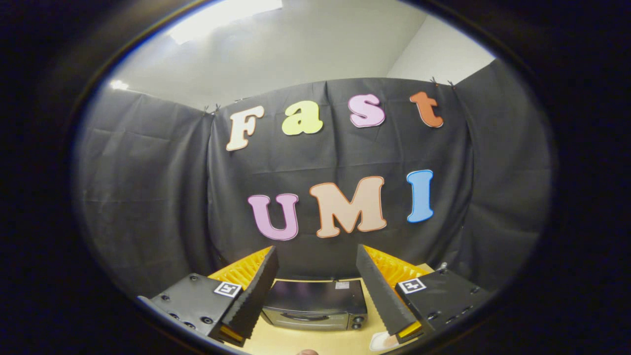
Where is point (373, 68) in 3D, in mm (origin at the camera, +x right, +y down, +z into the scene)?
(614, -1483, 1279)

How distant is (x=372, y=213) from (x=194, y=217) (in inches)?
40.89

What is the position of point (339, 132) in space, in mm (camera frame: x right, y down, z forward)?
(100, -292, 756)

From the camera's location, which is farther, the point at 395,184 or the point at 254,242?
the point at 254,242

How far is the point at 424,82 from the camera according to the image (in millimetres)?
677

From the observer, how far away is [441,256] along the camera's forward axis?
0.664m

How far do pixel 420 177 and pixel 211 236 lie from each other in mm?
1315

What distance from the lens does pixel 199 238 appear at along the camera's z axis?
0.768 m

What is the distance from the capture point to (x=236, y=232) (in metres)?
0.849

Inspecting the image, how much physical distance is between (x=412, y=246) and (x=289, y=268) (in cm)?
69.1

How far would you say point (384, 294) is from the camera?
0.066 meters

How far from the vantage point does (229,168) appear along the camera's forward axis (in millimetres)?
869

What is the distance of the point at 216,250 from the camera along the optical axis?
86.4 cm

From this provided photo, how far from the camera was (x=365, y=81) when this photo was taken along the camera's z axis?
2.432 feet

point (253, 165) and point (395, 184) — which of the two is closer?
point (395, 184)

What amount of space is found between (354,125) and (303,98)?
351 millimetres

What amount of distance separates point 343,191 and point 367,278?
0.645 m

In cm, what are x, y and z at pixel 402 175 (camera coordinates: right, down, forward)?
(40.1, -4.8, 70.5)

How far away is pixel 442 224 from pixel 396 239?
0.294 metres

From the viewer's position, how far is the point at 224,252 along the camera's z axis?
0.863 m
